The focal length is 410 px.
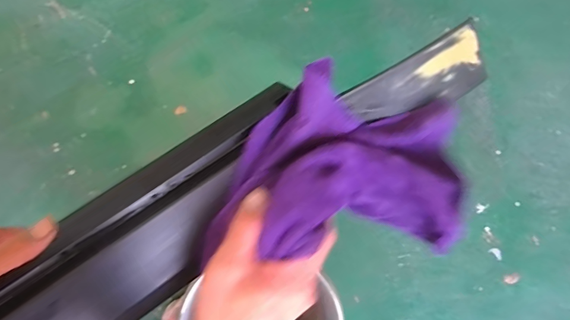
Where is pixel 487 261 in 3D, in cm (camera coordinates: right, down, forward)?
(51.1, 25.6, 103.0)

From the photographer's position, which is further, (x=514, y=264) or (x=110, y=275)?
(x=514, y=264)

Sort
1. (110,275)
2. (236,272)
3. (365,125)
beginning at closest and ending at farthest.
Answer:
(236,272) → (110,275) → (365,125)

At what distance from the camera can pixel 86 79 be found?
1055 millimetres

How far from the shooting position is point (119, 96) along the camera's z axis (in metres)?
1.052

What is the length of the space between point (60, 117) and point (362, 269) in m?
0.865

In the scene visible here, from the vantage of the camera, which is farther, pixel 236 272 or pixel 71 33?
pixel 71 33

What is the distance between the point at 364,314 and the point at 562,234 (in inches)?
21.66

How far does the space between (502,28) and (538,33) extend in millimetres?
103

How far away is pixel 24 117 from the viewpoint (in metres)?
1.039

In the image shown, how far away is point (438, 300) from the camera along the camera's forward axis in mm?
1008

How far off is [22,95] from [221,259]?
3.283 ft

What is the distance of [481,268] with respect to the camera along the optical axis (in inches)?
40.40

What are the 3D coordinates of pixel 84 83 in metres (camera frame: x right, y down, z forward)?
(-0.517, -0.198, 1.052)

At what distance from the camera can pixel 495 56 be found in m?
1.121

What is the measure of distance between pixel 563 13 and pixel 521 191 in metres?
0.522

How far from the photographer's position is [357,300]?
1.032m

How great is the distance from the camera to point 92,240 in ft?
1.092

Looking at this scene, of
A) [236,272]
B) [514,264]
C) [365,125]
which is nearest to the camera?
[236,272]

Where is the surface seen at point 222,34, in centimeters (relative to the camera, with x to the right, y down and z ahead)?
(-16.7, -33.6, 109.0)

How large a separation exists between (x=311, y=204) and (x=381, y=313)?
82.8 centimetres

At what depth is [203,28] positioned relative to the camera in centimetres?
108.9

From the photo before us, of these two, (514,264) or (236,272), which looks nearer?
(236,272)
